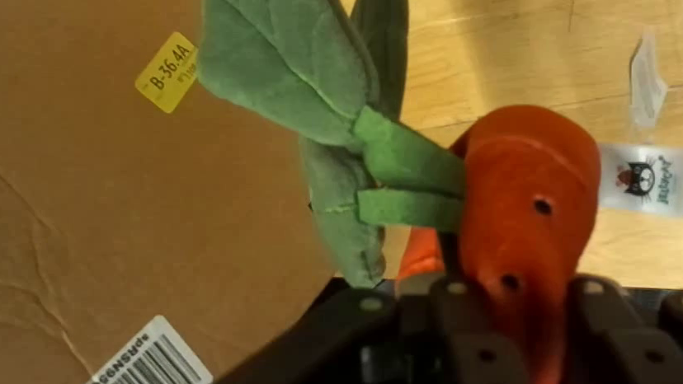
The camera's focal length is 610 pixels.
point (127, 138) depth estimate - 13 inches.
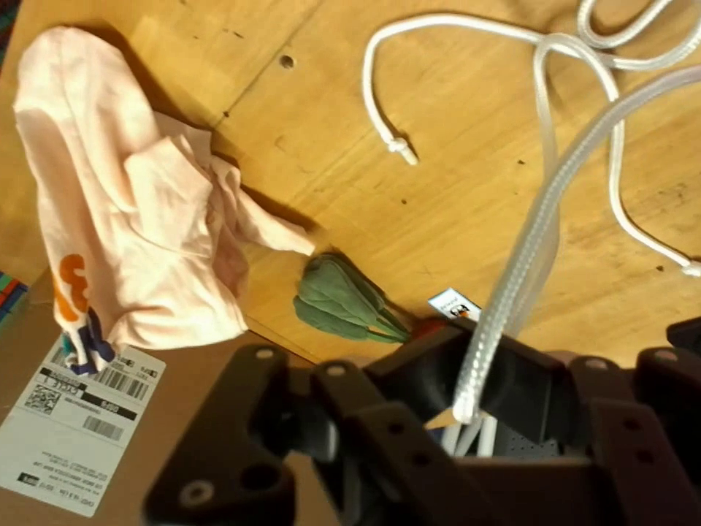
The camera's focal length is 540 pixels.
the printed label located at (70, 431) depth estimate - 19 inches.
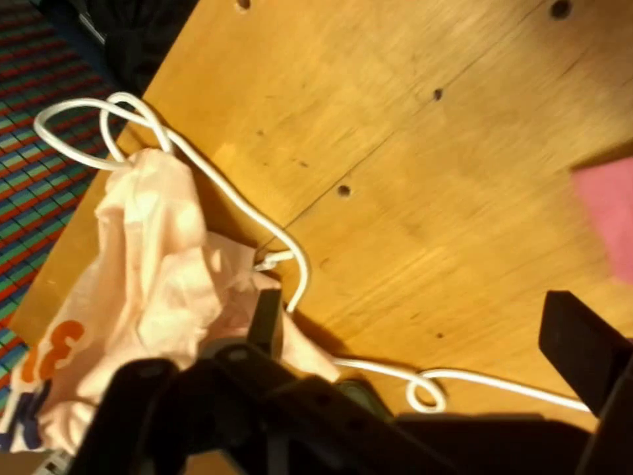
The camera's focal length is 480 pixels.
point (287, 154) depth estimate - 13 inches.
